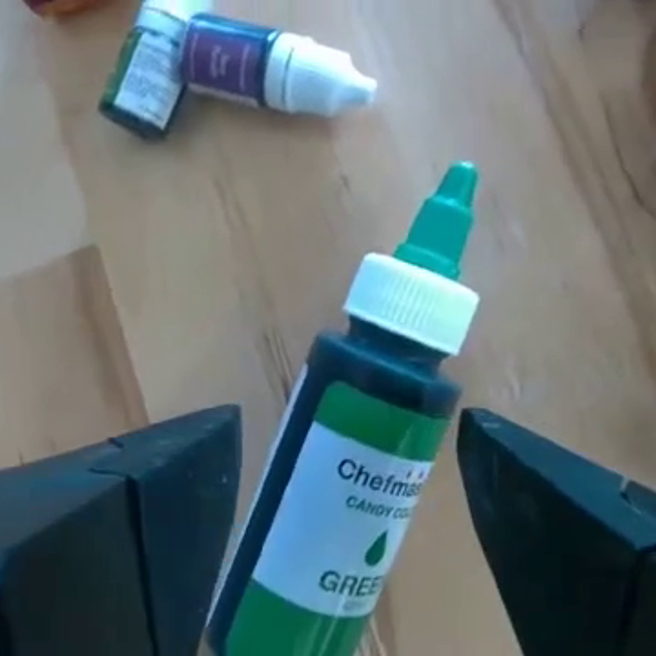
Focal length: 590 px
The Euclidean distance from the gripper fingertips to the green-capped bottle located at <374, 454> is 1 cm.
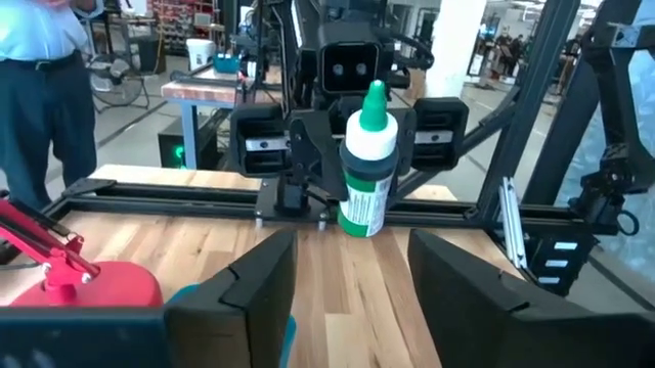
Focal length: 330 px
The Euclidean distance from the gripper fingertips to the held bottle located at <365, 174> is 8 cm.
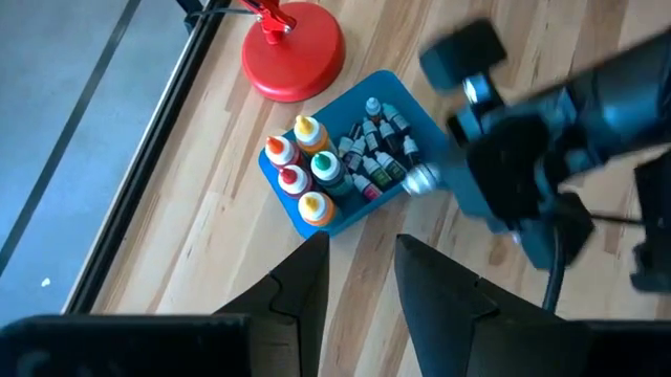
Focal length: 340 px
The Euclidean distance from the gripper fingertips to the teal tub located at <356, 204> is 31 cm.
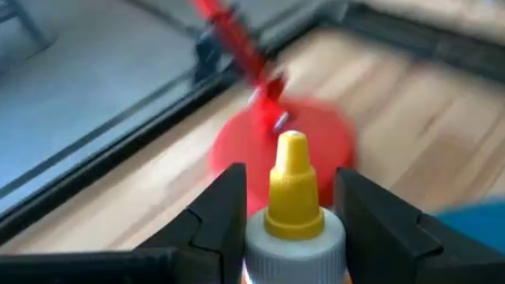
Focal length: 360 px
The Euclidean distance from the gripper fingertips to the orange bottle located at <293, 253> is 3 cm.
